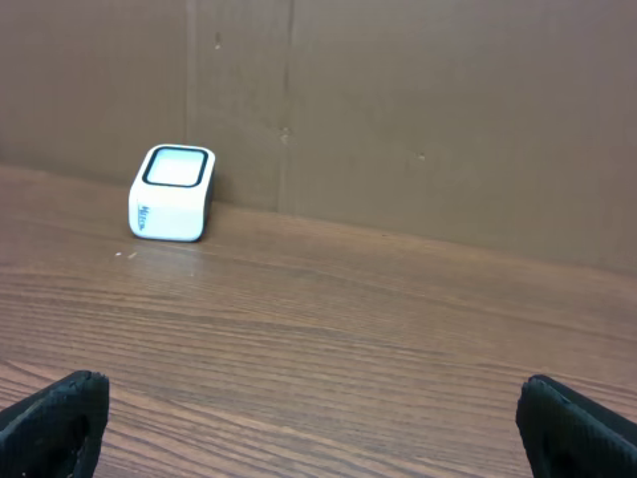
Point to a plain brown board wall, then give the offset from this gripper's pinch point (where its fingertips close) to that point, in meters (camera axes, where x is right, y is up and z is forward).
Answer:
(426,108), offset (0.142, 0.205, 0.466)

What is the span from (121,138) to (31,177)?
16.3 centimetres

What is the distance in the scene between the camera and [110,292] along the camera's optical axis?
0.426 metres

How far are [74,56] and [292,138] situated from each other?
349 mm

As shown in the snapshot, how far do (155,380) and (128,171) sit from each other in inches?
17.76

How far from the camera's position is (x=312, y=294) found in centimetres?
46.5

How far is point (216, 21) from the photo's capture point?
0.566 metres

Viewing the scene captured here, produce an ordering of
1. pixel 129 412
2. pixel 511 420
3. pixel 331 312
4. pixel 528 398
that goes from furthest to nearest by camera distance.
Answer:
pixel 331 312
pixel 511 420
pixel 129 412
pixel 528 398

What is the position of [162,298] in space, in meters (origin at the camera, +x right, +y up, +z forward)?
(-0.155, -0.059, 0.427)

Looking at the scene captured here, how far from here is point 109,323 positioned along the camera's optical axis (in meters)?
0.385

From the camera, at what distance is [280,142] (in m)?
0.615

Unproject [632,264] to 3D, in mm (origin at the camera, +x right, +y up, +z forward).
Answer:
(433, -36, 592)

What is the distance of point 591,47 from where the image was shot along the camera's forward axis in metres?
0.504

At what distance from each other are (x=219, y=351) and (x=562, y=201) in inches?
19.04

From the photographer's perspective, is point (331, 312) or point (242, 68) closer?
point (331, 312)

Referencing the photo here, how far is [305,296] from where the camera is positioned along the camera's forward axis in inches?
18.03

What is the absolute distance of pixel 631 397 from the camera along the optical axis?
1.224ft

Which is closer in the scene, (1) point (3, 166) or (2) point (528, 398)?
(2) point (528, 398)
